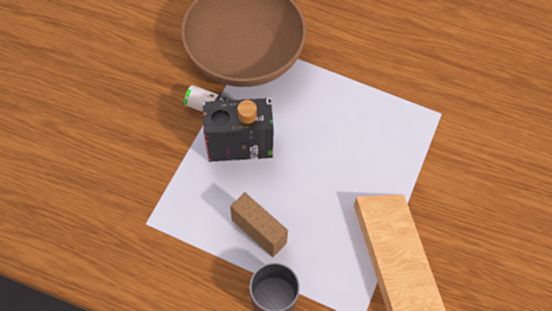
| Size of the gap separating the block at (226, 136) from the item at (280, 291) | 14.0 centimetres |
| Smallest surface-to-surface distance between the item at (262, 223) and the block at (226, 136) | 5.9 centimetres |
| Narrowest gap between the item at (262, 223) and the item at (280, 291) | 2.0 centimetres |
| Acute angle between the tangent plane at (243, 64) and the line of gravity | 90 degrees |
